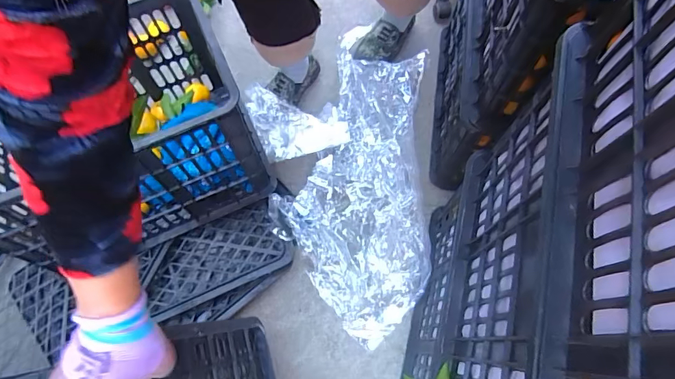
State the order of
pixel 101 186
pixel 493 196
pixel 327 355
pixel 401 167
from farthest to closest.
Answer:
pixel 401 167 → pixel 327 355 → pixel 493 196 → pixel 101 186

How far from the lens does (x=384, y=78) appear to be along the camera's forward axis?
1.002m

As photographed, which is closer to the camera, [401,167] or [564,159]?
[564,159]

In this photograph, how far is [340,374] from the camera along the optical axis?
82.9cm

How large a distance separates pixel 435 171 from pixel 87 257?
0.759 m

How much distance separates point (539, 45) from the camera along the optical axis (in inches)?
20.27

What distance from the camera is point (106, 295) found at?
37.6 centimetres

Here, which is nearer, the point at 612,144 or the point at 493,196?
the point at 612,144

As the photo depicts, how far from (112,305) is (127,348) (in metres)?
0.048

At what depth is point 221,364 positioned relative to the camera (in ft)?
2.017

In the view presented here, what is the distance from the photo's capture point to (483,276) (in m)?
0.521

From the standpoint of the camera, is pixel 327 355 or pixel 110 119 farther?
pixel 327 355

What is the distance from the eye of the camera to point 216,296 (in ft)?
2.855

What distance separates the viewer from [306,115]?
952mm

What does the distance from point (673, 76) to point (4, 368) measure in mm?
1079

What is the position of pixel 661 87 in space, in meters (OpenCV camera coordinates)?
(0.212, -0.067, 0.267)

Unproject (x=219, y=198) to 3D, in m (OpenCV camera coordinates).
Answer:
(-0.251, 0.020, 0.871)

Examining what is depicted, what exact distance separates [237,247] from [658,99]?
0.789 metres

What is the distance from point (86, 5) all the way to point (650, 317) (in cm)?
35.8

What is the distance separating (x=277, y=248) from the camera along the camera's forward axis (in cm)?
88.7

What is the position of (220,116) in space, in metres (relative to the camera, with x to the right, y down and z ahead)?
(-0.184, -0.116, 0.647)

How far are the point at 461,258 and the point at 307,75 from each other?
2.059 ft

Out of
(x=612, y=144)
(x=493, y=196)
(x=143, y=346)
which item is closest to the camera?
(x=612, y=144)
